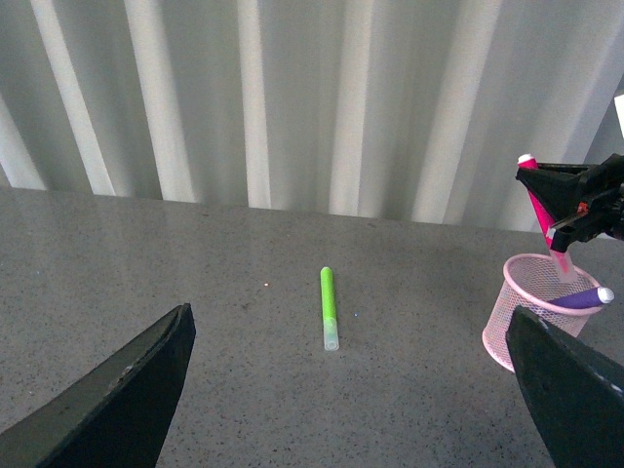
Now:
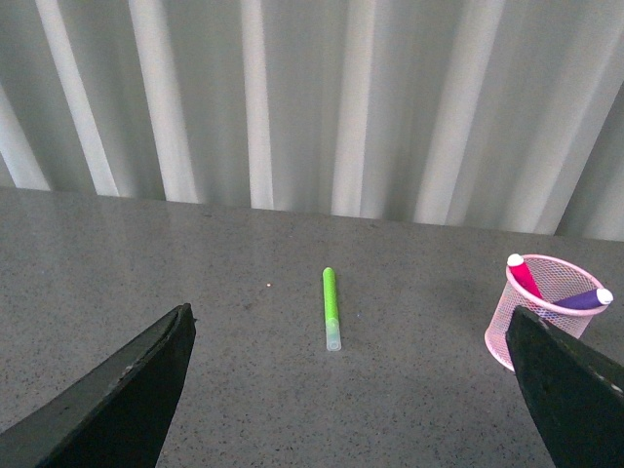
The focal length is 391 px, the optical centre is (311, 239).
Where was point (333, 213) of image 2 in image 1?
[331, 211]
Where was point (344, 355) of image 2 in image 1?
[342, 355]
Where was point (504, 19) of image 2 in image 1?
[502, 16]
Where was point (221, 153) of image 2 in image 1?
[218, 152]
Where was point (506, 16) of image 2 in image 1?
[503, 13]
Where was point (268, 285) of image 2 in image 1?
[265, 284]
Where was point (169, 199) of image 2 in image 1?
[165, 198]
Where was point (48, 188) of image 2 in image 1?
[43, 188]
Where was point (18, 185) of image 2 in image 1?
[13, 185]
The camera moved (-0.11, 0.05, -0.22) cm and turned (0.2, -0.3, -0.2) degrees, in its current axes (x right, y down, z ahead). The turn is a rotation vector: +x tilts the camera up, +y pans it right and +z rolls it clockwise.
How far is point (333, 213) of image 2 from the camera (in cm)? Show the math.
In image 1: (331, 211)
Lens distortion: small
With the camera's turn undone = (331, 211) rotated by (-0.2, 0.3, 0.2) degrees = (333, 212)
Disparity in y = 212 − 213 = -1 px, too small to triangulate
Estimated depth ≈ 70.0 cm
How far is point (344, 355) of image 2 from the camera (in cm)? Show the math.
In image 1: (342, 355)
Lens distortion: small
With the camera's turn undone = (342, 355) rotated by (-0.2, 0.3, 0.2) degrees = (344, 357)
Disparity in y = 357 − 355 = 2 px, too small to triangulate
Estimated depth ≈ 41.6 cm
